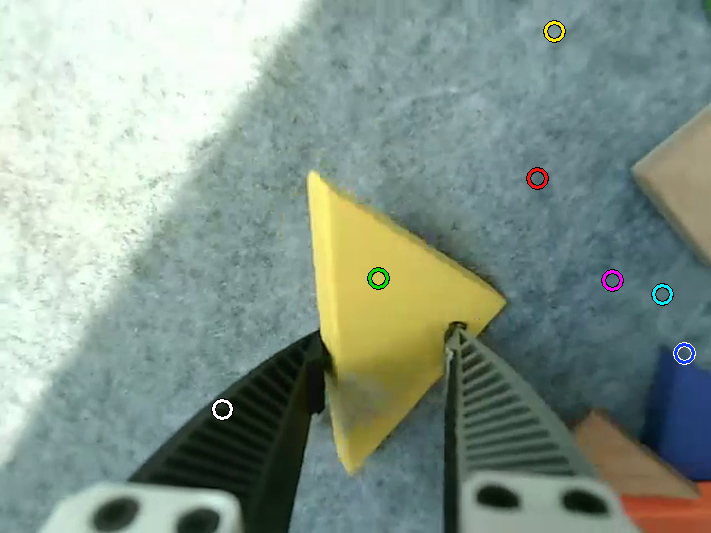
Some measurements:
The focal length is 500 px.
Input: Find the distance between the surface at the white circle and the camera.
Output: Looks like 3.7in.
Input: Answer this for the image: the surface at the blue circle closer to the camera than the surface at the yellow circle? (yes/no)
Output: No.
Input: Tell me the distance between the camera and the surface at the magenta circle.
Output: It's 4.9in away.
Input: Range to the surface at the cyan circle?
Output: 5.0in from the camera.
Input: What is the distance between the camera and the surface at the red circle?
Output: Depth: 4.6in.
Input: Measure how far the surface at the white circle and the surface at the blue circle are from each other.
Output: Approximately 4.6in.
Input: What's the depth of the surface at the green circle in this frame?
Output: It's 4.2in away.
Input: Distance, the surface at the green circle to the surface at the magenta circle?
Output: My estimate is 2.4in.
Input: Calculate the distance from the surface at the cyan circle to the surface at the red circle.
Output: They're about 1.8in apart.
